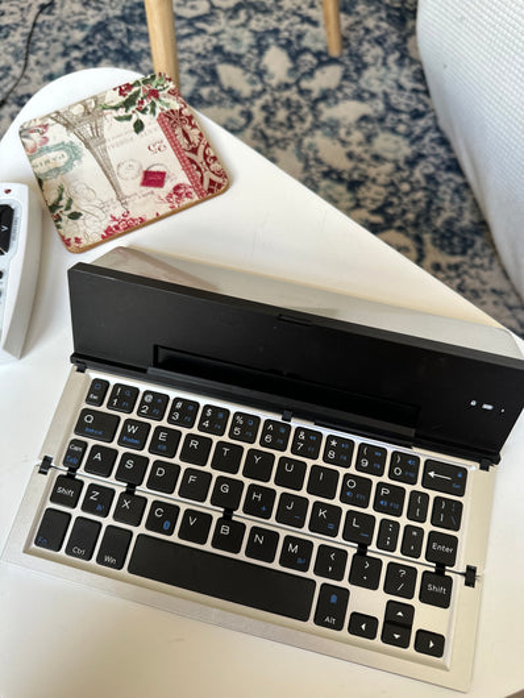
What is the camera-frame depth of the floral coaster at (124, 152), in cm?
59.0
